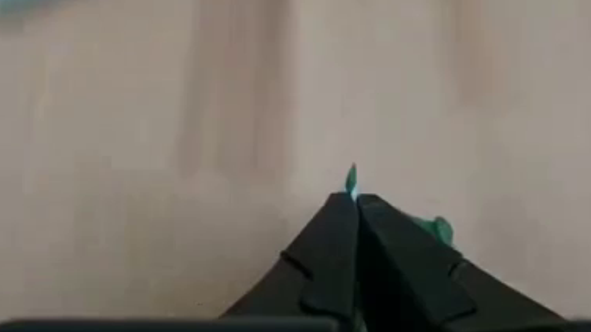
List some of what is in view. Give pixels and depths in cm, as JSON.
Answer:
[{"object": "small light-green wrapped packet", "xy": [351, 178], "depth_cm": 12.6}]

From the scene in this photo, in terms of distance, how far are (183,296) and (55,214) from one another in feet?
0.112

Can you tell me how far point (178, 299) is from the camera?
114 mm

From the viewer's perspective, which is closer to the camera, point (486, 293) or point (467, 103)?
point (486, 293)

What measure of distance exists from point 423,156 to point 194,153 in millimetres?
59

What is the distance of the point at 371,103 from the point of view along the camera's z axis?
13.5 cm

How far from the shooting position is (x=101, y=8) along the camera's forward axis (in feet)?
0.435

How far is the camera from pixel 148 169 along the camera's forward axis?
12.1 centimetres

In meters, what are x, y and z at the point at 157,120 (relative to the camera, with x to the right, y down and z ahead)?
(-0.034, -0.011, 0.125)

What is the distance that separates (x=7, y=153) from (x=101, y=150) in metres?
0.021

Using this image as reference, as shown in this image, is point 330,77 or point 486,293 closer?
point 486,293

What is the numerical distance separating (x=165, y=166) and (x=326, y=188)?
0.039m

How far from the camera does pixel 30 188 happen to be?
0.117 metres

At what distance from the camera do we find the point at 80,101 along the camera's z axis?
0.124m

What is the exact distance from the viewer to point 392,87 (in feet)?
0.449

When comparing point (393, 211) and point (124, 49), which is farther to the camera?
point (124, 49)

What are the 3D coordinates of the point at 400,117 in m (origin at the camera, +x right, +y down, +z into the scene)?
(0.028, -0.013, 0.135)

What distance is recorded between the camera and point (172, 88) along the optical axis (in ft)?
0.421
